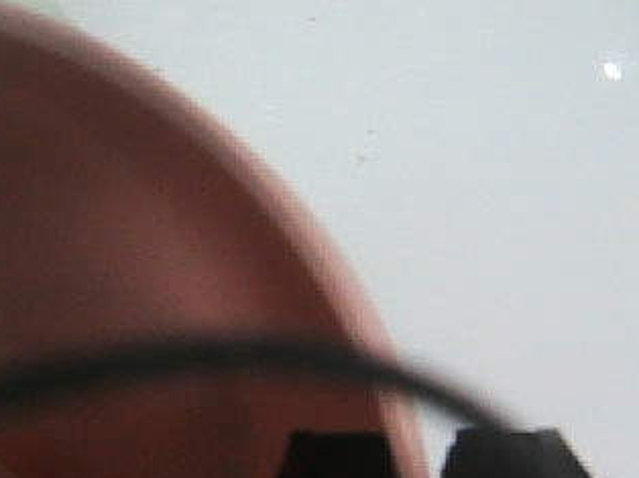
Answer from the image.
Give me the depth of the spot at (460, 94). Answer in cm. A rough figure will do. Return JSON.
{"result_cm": 44}

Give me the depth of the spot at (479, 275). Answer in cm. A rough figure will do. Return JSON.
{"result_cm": 40}

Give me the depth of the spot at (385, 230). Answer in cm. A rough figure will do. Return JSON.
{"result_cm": 39}

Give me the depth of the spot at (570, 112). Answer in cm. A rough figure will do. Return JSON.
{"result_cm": 47}

